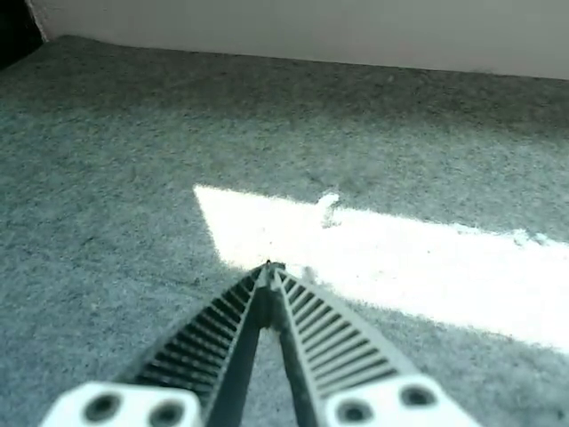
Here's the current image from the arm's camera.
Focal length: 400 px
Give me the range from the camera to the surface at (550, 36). 35.2 centimetres
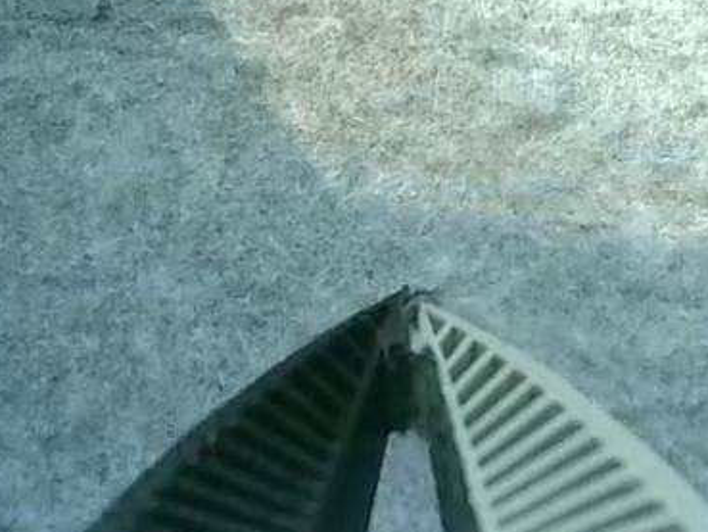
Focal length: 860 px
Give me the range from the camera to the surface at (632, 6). 17.3 centimetres
